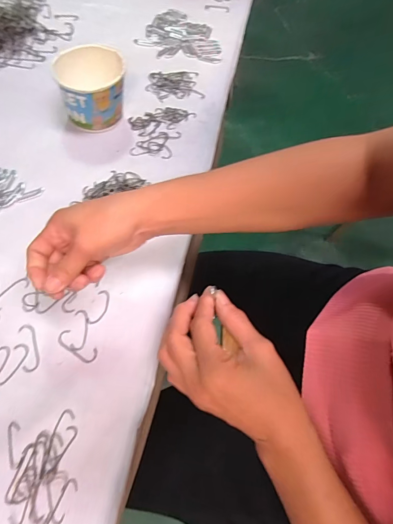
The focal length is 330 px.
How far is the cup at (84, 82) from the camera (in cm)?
46.5
